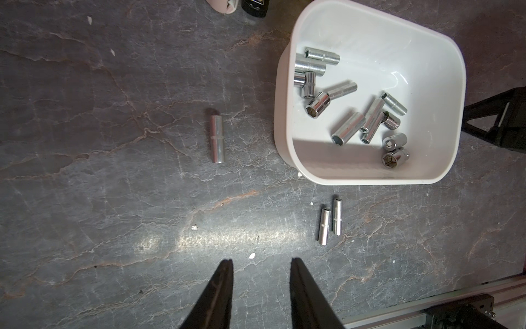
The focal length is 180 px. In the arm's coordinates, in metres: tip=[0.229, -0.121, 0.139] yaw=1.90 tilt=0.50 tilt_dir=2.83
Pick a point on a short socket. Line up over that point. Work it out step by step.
Short socket: at (393, 142)
Spot straight below the gripper: (226, 200)
Offset right in the image ≈ 0.243 m
Offset up in the image ≈ 0.065 m
Image right, in the arm's axes = (cos(yaw), sin(yaw)) = (cos(1.90), sin(1.90)) = (-0.323, 0.946)
Image up, in the arm's axes = (-sin(yaw), cos(yaw)) = (-0.946, -0.323)
Move = offset right · image right + offset up · image up = 0.243 · (-0.323, 0.946) + 0.065 · (-0.946, -0.323) = (-0.140, 0.209) m
Goal = tip + move = (0.229, -0.121) + (-0.140, 0.209) = (0.089, 0.088) m
Length of the move = √((-0.140)² + 0.209²) = 0.252 m
Lined up before moving (within 0.02 m)? 0.252 ≥ 0.02, so no
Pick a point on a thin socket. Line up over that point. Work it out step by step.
Thin socket: at (329, 57)
Spot straight below the gripper: (226, 200)
Offset right in the image ≈ 0.129 m
Offset up in the image ≈ 0.164 m
Image right, in the arm's axes = (cos(yaw), sin(yaw)) = (cos(1.90), sin(1.90)) = (-0.323, 0.946)
Image up, in the arm's axes = (-sin(yaw), cos(yaw)) = (-0.946, -0.323)
Move = offset right · image right + offset up · image up = 0.129 · (-0.323, 0.946) + 0.164 · (-0.946, -0.323) = (-0.197, 0.069) m
Goal = tip + move = (0.229, -0.121) + (-0.197, 0.069) = (0.032, -0.052) m
Length of the move = √((-0.197)² + 0.069²) = 0.209 m
Lined up before moving (within 0.02 m)? 0.209 ≥ 0.02, so no
